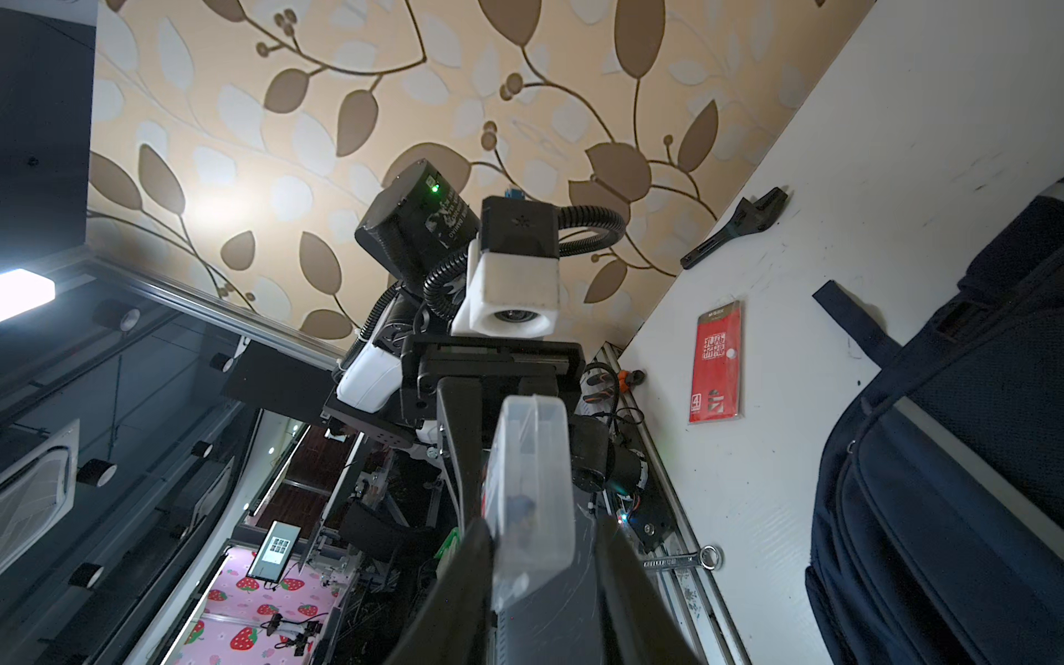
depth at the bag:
191 mm
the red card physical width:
67 mm
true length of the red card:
159 mm
